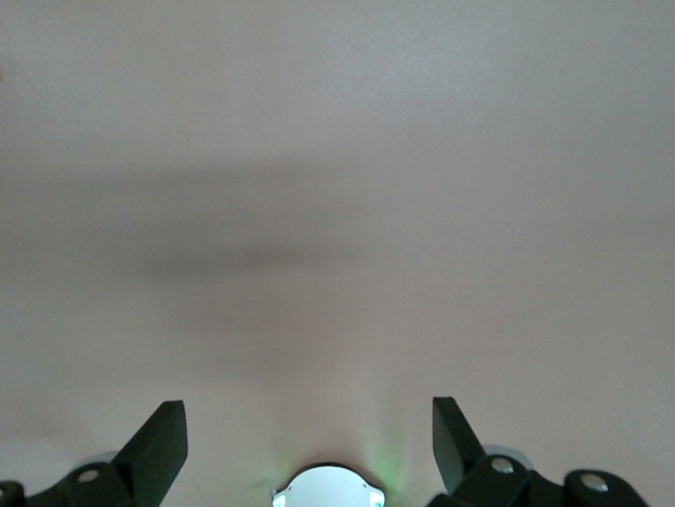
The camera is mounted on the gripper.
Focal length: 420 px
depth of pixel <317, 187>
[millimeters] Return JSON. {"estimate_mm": 544}
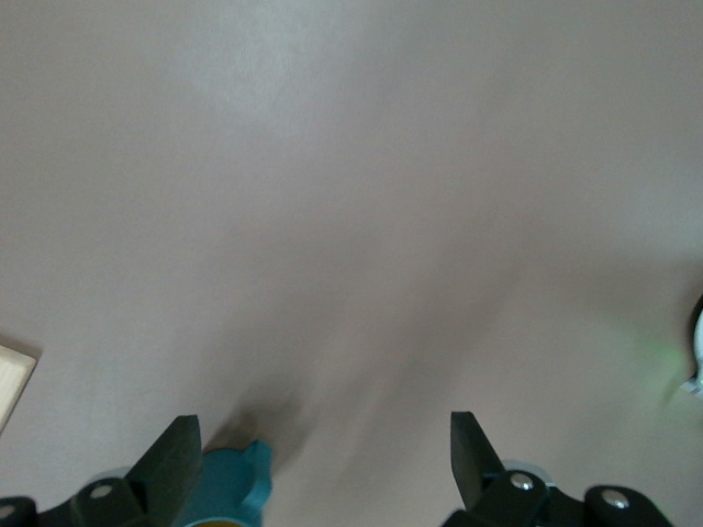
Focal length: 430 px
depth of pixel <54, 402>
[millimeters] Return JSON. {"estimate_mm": 382}
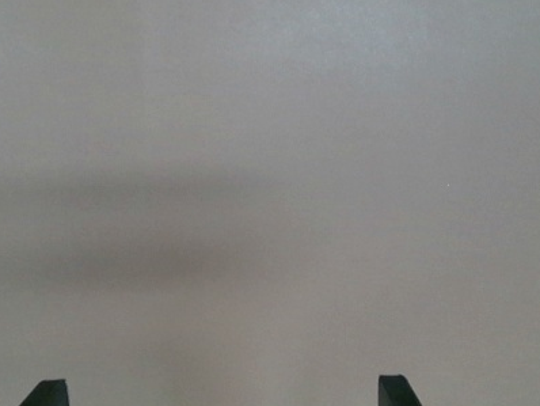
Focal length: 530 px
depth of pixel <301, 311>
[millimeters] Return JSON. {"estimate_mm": 686}
